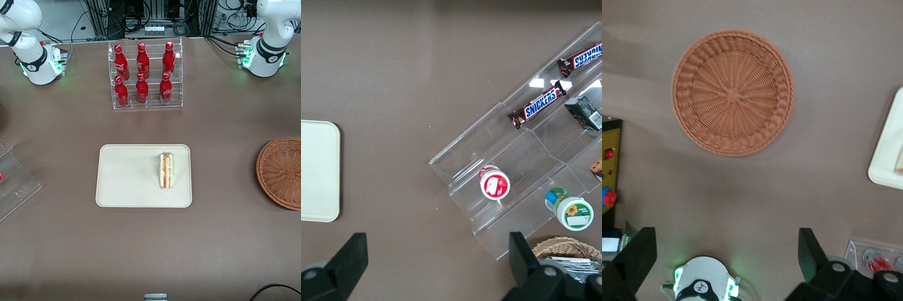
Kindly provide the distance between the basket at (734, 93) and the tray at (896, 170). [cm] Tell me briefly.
My estimate is 47.9 cm.
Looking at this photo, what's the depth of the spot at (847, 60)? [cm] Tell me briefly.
That's 60.7 cm.
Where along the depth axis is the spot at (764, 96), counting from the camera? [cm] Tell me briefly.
Roughly 61.4 cm from the viewpoint.
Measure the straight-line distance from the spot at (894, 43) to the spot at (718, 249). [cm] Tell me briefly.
72.6 cm or so.
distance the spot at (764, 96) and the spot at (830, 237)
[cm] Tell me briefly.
Somewhere around 44.7 cm.
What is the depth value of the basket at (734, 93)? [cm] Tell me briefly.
Somewhere near 61.6 cm.
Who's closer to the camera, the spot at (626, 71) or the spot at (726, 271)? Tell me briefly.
The spot at (626, 71) is closer.
